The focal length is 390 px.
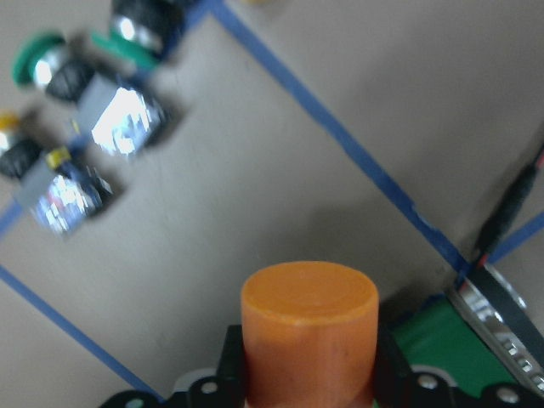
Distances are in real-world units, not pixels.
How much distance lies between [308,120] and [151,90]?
0.324 feet

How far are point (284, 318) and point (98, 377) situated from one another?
10.05 inches

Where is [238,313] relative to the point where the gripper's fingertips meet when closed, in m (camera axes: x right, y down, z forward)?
(-0.039, 0.022, 0.127)

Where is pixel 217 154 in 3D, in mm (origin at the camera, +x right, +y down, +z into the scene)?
(-38, -32, 254)

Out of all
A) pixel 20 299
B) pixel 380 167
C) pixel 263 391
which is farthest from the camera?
pixel 20 299

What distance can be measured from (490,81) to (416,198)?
0.08m

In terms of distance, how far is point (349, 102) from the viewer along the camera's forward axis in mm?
239

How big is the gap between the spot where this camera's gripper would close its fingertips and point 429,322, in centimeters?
8.4

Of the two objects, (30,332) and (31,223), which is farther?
(30,332)

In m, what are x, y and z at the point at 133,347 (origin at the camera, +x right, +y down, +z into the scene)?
(-0.110, 0.111, 0.302)

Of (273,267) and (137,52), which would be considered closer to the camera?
(273,267)

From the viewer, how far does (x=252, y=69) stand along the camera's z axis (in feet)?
0.78

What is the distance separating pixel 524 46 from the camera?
22.4cm

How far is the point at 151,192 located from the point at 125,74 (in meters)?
0.08

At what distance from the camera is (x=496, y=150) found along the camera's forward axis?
0.792ft

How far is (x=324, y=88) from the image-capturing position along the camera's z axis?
0.24m

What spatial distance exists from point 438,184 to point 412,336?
9.7 cm

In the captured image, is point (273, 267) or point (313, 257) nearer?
point (273, 267)

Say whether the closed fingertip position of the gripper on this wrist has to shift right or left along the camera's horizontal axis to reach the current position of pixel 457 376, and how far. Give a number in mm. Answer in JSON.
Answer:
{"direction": "right", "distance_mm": 85}

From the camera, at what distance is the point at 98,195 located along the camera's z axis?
26.1 centimetres

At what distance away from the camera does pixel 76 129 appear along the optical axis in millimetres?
254

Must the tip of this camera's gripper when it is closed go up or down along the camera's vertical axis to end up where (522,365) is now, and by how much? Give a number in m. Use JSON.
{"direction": "down", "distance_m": 0.033}

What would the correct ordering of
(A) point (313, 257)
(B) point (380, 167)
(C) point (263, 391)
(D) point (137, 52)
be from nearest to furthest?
(C) point (263, 391) < (D) point (137, 52) < (B) point (380, 167) < (A) point (313, 257)

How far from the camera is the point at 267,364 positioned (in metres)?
0.13

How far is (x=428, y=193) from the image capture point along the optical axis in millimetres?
251

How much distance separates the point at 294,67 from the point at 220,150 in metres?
0.07

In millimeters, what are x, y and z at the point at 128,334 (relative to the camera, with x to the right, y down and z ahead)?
(-112, 100, 299)
